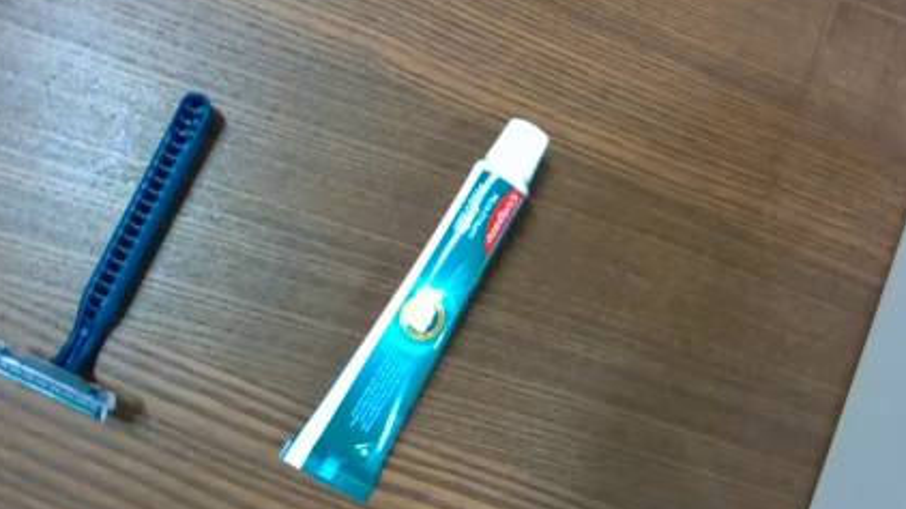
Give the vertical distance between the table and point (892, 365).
It's 1.9 cm up.
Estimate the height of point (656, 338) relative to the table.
It's 0.0 cm up.
